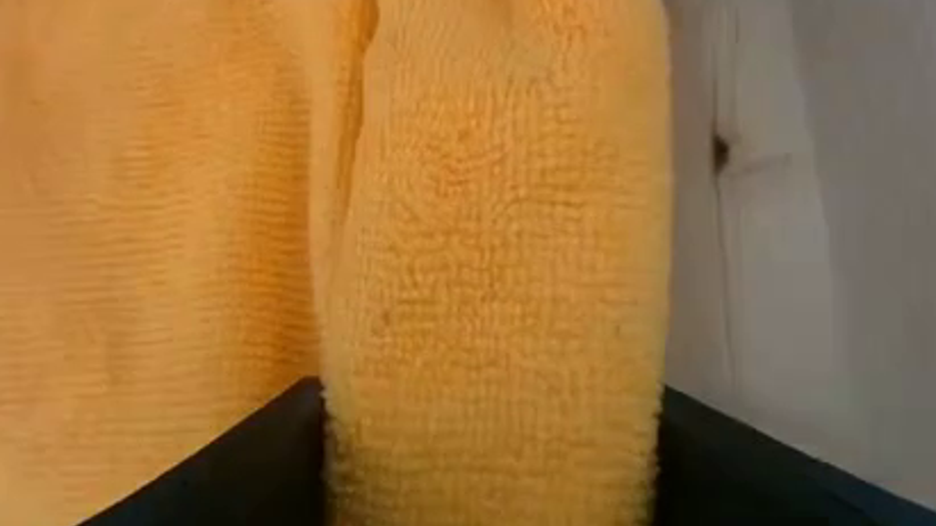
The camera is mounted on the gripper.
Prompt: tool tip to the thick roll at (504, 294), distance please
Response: 25 millimeters

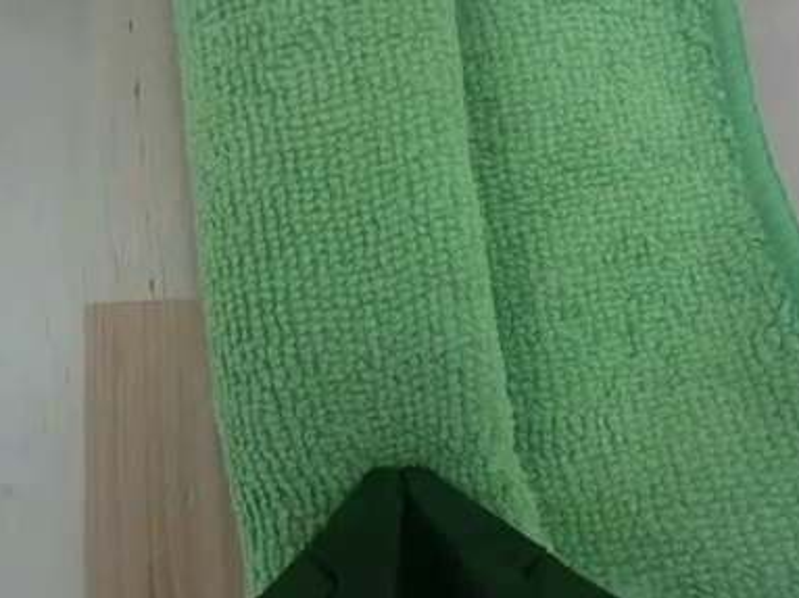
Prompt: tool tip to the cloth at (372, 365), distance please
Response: 23 millimeters

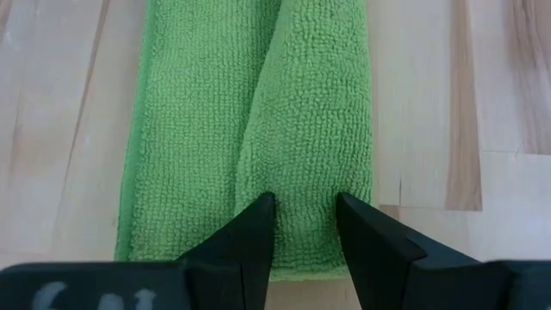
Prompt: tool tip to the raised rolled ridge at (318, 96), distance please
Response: 44 millimeters

